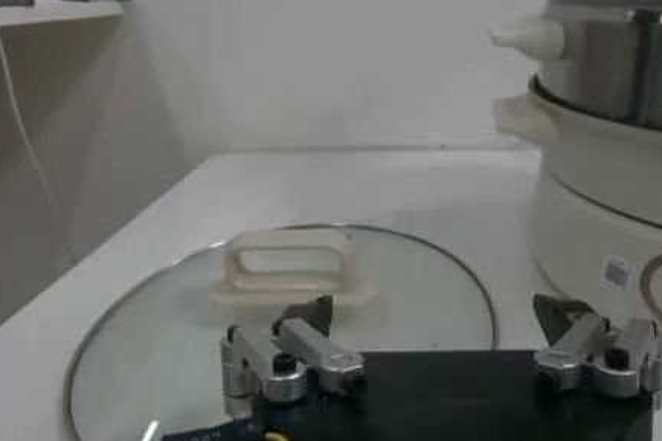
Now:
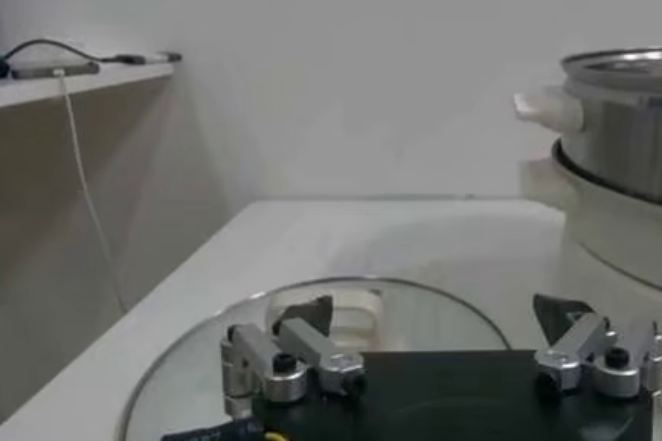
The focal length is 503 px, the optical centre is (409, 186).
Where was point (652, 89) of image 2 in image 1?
[637, 2]
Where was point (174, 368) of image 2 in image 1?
[127, 318]
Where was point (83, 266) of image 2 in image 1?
[33, 225]
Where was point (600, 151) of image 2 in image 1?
[580, 77]
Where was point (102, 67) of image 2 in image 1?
[38, 1]
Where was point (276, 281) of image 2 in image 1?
[237, 229]
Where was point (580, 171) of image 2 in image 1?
[559, 101]
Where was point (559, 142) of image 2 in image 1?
[536, 77]
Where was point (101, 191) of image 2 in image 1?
[49, 144]
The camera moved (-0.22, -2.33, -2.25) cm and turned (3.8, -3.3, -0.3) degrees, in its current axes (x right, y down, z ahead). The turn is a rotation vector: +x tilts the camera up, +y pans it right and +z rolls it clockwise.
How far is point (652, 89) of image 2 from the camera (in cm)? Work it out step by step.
In image 1: (637, 2)
Lens distortion: small
Corrected for the turn = (637, 2) rotated by (-3.8, 3.3, 0.3) degrees = (668, 36)
Parallax in y = 36 − 89 = -53 px
Pixels from centre = 36 − 186 = -150 px
Depth = (focal length × move down − pixels from centre × move ahead) ÷ parallax = (503 × (-2.33) − (-150) × (-2.25)) ÷ (-53) = (-1171.99 − 337.5) ÷ (-53) = -1509.49 ÷ (-53) = 28.5 cm
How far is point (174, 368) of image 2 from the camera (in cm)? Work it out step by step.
In image 1: (127, 318)
Lens distortion: small
Corrected for the turn = (127, 318) rotated by (-3.8, 3.3, 0.3) degrees = (158, 348)
Parallax in y = 348 − 368 = -20 px
Pixels from centre = 348 − 186 = 162 px
Depth = (focal length × move down − pixels from centre × move ahead) ÷ parallax = (503 × (-2.33) − 162 × (-2.25)) ÷ (-20) = (-1171.99 − (-364.5)) ÷ (-20) = -807.49 ÷ (-20) = 40.4 cm
